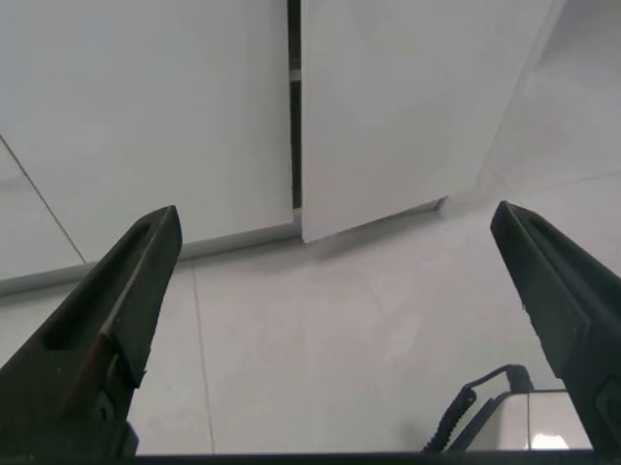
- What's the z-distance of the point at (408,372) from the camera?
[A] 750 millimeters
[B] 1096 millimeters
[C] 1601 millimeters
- [A] 750 millimeters
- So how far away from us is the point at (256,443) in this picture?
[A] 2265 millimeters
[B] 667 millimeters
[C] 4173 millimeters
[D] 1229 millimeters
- [B] 667 millimeters
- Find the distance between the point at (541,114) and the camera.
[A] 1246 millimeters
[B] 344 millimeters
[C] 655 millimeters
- [A] 1246 millimeters
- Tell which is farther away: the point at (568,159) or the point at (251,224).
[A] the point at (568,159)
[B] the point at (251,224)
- [A] the point at (568,159)
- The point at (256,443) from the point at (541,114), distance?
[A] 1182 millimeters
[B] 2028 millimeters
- [A] 1182 millimeters
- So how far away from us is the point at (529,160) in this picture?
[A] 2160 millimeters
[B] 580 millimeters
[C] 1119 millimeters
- [C] 1119 millimeters
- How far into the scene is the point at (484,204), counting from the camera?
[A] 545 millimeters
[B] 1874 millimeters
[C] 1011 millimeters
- [C] 1011 millimeters
